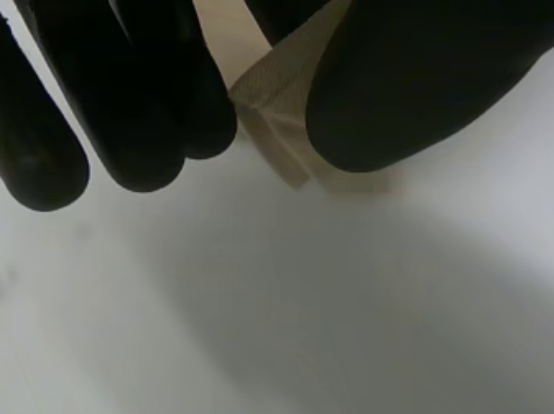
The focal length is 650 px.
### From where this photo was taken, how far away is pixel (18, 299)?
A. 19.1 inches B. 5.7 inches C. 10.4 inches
C. 10.4 inches

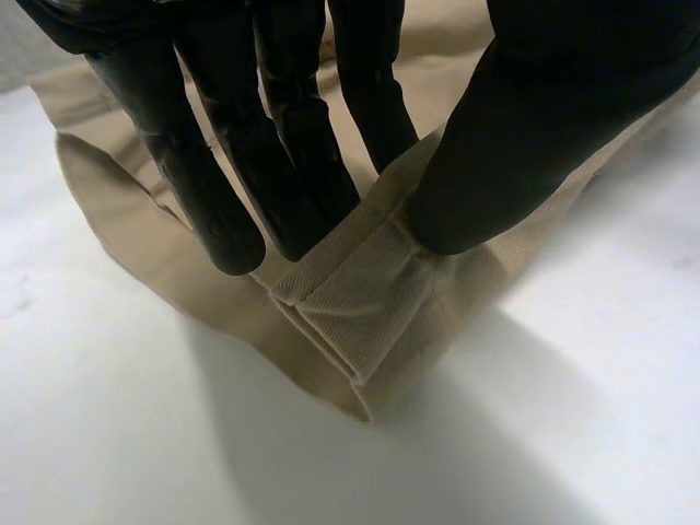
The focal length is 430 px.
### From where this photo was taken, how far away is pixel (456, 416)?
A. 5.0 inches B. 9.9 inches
A. 5.0 inches

